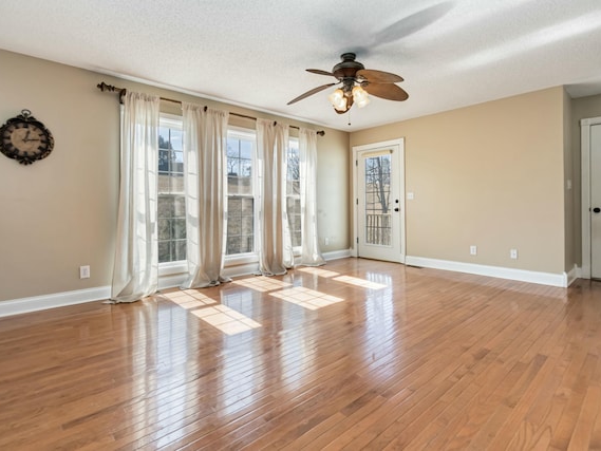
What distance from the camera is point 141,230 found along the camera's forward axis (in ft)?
12.4

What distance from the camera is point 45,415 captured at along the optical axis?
1674 mm

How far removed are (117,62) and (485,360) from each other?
4280mm

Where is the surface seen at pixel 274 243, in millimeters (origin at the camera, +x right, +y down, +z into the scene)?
(-417, 284, 5118)

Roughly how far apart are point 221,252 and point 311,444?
334 centimetres

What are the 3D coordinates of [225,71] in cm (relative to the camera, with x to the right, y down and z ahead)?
(-83, -171, 361)

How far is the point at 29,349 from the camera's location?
2460 mm

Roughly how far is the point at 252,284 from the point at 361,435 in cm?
307

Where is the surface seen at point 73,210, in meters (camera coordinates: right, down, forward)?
(-2.45, -0.16, 3.51)

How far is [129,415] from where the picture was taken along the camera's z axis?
65.6 inches

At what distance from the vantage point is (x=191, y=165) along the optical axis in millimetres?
4245

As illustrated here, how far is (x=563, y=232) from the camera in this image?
4.08 meters

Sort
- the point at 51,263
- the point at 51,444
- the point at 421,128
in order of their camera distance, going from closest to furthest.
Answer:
the point at 51,444, the point at 51,263, the point at 421,128

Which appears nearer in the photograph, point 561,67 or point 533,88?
point 561,67

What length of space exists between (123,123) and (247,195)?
1930mm

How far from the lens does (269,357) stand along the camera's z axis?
2301mm

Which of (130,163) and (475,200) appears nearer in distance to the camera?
(130,163)

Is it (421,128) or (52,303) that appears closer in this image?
(52,303)

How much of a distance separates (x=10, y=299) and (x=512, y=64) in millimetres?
5656

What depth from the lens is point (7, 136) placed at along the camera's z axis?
3.12 m

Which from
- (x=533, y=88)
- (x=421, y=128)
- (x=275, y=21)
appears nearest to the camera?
(x=275, y=21)

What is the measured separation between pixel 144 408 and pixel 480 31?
12.0ft

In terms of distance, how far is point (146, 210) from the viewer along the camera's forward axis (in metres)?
3.81
